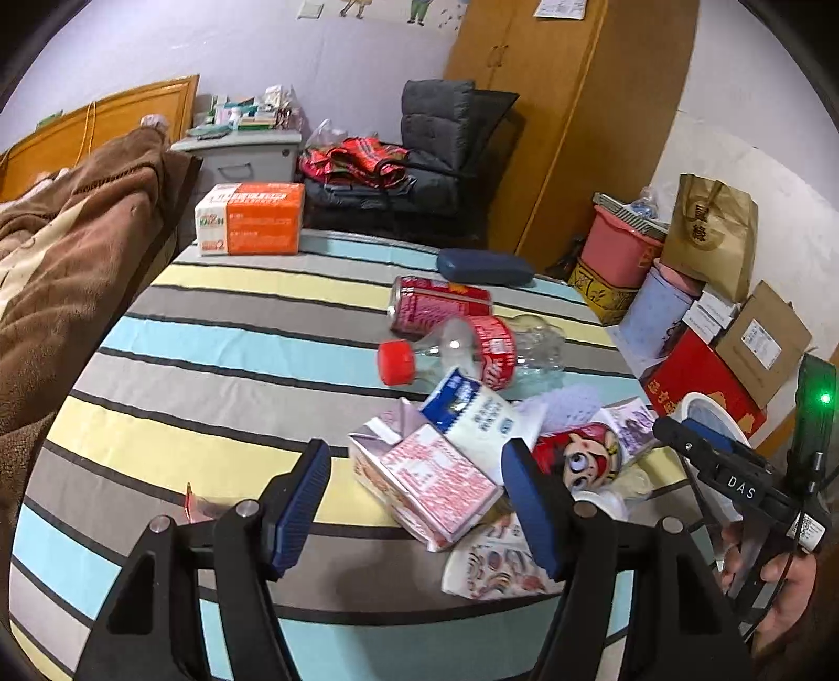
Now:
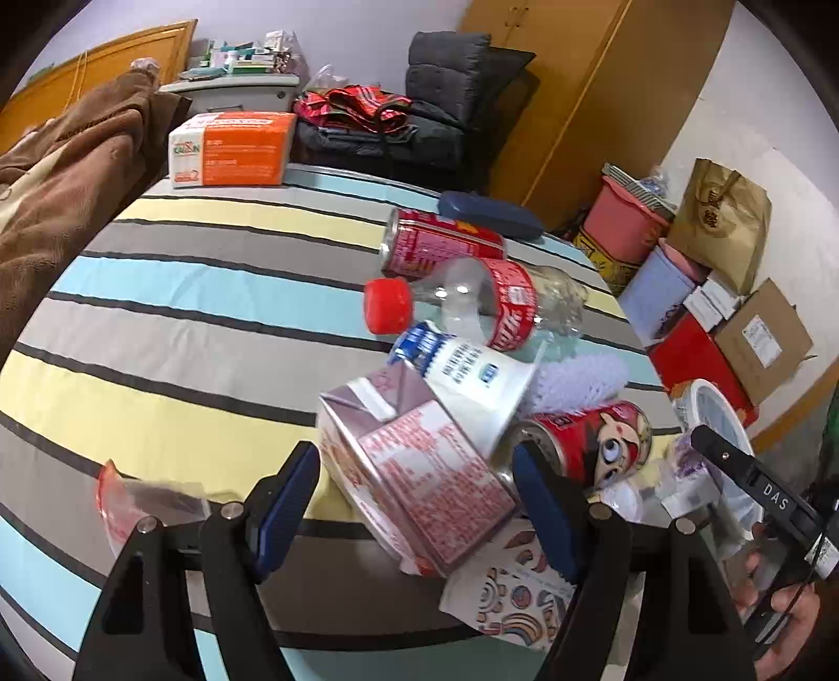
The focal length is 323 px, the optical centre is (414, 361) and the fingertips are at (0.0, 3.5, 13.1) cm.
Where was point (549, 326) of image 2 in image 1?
[534, 364]
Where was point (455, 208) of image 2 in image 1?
[451, 265]
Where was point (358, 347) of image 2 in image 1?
[376, 395]
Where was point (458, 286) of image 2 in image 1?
[451, 342]
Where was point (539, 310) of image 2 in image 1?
[521, 353]
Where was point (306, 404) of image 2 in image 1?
[340, 441]
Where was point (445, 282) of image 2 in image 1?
[441, 339]
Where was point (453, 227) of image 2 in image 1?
[446, 290]
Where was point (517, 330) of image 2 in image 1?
[500, 374]
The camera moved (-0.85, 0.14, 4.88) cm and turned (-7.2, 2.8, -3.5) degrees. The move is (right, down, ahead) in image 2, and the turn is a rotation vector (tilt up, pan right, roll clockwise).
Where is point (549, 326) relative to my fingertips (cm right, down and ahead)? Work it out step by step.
In image 1: (534, 364)
Lens distortion: too large to triangulate
Depth ≈ 19.5 cm
Right of the camera ≈ 8.8 cm
Down from the camera ≈ -2.3 cm
Offset = (right, down, depth) − fingertips = (8.8, -2.3, 19.5) − (0.0, 3.5, 13.1) = (8.8, -5.8, 6.4) cm
If I closed now, would that point be between the fingertips? no
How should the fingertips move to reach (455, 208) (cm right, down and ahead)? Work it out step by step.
In image 1: (451, 265)
Lens distortion: too large to triangulate
Depth ≈ 30.9 cm
Right of the camera ≈ 4.4 cm
Down from the camera ≈ -16.0 cm
Offset = (right, down, depth) − fingertips = (4.4, -16.0, 30.9) − (0.0, 3.5, 13.1) = (4.4, -19.5, 17.8) cm
If I closed now, would that point be between the fingertips? no
